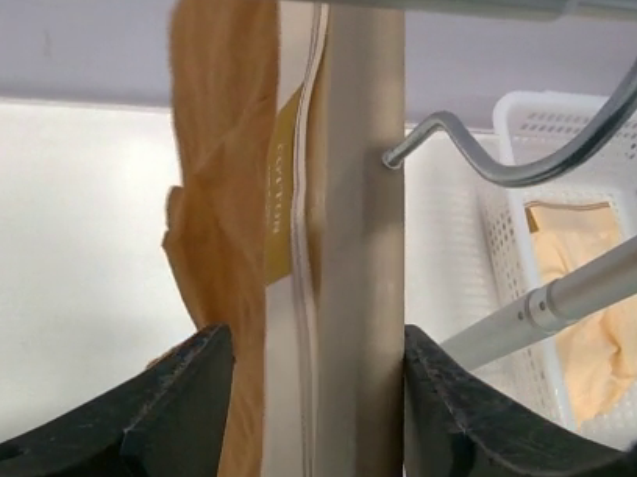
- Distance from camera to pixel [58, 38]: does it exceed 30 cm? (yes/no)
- Yes.
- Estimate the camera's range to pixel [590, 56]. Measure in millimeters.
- About 569 mm.
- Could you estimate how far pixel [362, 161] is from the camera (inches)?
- About 4.9 in.
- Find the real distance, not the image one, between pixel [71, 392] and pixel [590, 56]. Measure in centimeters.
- About 53.3 cm.
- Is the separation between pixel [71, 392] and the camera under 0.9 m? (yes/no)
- Yes.
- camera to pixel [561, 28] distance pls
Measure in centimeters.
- About 52.7 cm.
